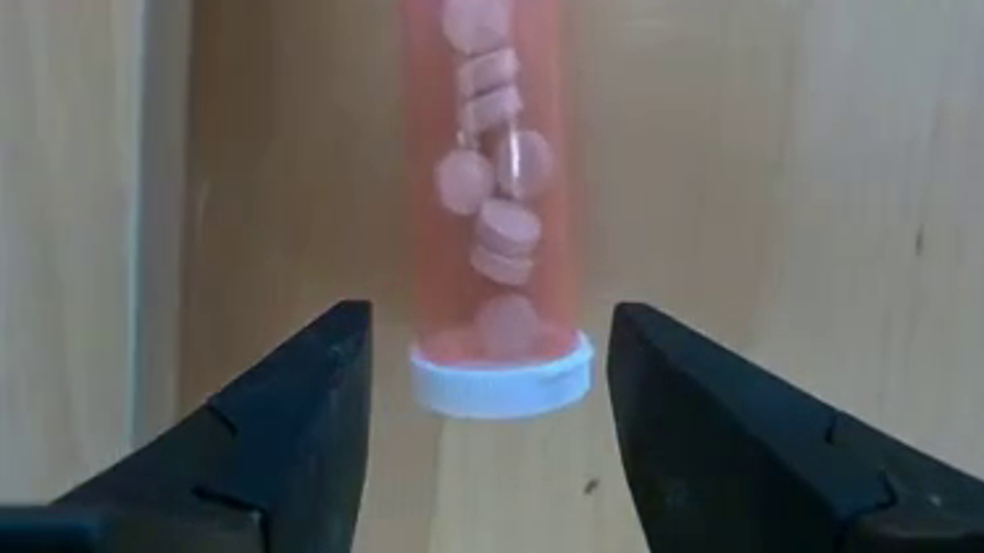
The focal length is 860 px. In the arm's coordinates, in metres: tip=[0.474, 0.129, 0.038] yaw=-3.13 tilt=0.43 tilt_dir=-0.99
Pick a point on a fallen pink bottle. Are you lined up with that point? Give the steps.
Fallen pink bottle: at (495, 193)
Spot straight below the gripper: (521, 322)
Error right in the image ≈ -0.004 m
Error up in the image ≈ 0.020 m
Image right, in the arm's axes = (cos(yaw), sin(yaw)) = (cos(-3.13), sin(-3.13)) = (-1.000, -0.012)
Image up, in the arm's axes = (-sin(yaw), cos(yaw)) = (0.012, -1.000)
Move = error right × image right + error up × image up = -0.004 × (-1.000, -0.012) + 0.020 × (0.012, -1.000) = (0.004, -0.020) m
New position = tip + move = (0.474, 0.129) + (0.004, -0.020) = (0.478, 0.109) m
Distance to move = √(0.004² + (-0.020)²) = 0.02040 m
Lined up (within 0.02 m)? 0.02040 ≥ 0.02, so no
